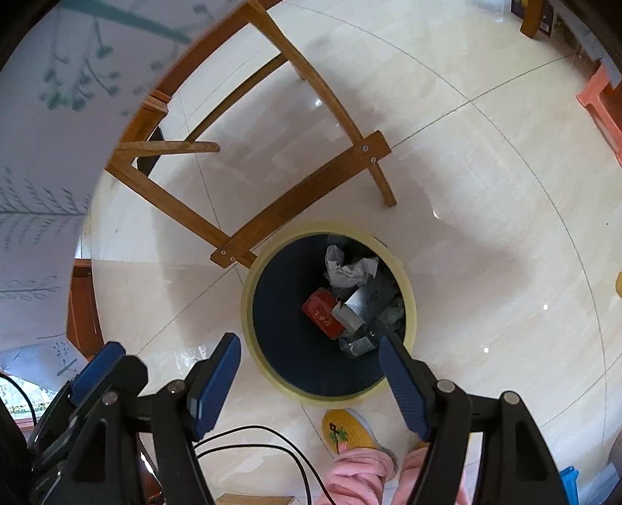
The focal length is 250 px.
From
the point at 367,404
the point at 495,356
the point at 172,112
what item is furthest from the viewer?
the point at 172,112

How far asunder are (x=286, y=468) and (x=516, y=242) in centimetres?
86.8

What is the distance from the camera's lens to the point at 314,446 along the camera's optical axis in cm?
51.7

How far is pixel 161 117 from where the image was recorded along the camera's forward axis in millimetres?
1066

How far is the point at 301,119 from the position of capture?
0.63 metres

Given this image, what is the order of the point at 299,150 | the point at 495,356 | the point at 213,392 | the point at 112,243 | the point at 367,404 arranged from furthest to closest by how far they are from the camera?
the point at 112,243 → the point at 299,150 → the point at 367,404 → the point at 495,356 → the point at 213,392

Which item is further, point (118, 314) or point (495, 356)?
point (118, 314)

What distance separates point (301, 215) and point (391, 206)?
0.21 meters

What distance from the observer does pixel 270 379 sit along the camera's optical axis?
11.97 inches

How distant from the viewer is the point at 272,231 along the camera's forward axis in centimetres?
47.1

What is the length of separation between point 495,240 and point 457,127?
0.896 ft

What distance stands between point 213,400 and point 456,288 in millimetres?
481

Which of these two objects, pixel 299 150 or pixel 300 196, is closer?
pixel 300 196

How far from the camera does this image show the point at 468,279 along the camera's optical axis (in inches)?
16.40

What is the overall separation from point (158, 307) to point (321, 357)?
0.80 meters

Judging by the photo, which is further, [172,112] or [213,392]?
[172,112]

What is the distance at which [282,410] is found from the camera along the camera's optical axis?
1.869ft

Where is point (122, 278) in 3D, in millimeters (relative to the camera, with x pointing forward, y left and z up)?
(1077, 1056, -121)

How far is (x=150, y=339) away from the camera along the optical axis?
2.932ft

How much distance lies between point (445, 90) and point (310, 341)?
0.67m

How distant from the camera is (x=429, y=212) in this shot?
1.524ft

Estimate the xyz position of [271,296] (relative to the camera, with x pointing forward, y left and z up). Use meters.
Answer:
(0.379, 0.062, -0.068)

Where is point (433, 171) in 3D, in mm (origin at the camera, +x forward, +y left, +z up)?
(467, -262, 178)
